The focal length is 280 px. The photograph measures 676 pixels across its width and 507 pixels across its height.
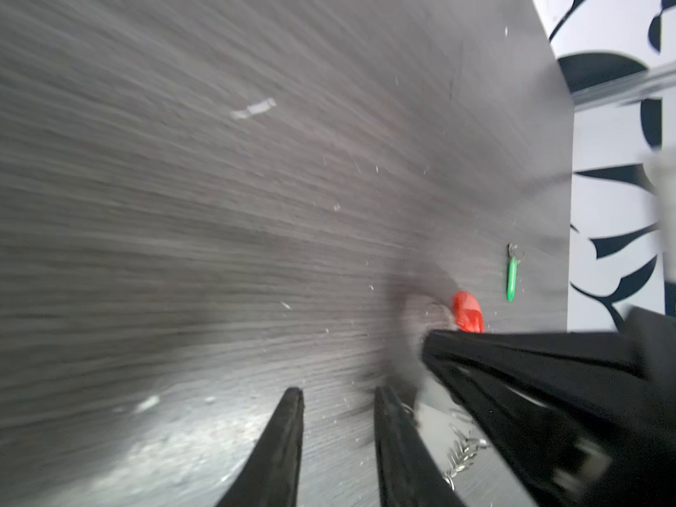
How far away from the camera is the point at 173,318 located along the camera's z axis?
10.4 centimetres

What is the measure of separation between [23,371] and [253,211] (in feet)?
0.273

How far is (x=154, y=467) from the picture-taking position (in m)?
0.102

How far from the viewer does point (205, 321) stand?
0.112 m

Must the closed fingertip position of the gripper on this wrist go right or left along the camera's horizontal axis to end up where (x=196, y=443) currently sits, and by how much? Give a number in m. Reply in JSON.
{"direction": "left", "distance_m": 0.054}

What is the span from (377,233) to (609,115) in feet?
2.431

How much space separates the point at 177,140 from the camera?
10.3cm

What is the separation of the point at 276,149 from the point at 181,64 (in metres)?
0.045

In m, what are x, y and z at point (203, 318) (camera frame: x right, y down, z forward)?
(-0.053, 0.024, 0.111)

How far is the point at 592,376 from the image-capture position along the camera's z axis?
9.8 centimetres

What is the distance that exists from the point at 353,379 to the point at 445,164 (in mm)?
174

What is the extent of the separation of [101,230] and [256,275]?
5.6 cm

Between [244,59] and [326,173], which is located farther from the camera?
[326,173]

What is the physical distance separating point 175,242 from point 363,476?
167mm

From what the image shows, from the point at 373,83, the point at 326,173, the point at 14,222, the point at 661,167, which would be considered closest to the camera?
the point at 14,222

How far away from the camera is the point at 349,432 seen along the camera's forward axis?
16.8 centimetres

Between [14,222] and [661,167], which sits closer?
[14,222]

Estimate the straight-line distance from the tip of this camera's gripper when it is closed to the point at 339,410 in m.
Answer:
0.074

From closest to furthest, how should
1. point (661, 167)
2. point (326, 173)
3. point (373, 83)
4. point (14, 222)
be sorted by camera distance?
1. point (14, 222)
2. point (326, 173)
3. point (373, 83)
4. point (661, 167)

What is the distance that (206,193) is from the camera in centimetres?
11.0

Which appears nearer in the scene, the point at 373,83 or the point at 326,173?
the point at 326,173

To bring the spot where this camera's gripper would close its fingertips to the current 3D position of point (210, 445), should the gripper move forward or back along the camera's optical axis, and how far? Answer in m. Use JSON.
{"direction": "forward", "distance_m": 0.018}

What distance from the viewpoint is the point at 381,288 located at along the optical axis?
0.183 m

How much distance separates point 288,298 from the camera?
0.137m

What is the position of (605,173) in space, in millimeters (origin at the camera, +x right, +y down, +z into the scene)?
(562, -157, 597)

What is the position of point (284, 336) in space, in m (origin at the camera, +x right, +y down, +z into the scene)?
(-0.026, 0.037, 0.136)

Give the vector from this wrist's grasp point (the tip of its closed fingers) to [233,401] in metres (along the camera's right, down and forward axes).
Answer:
(-0.043, 0.011, 0.023)
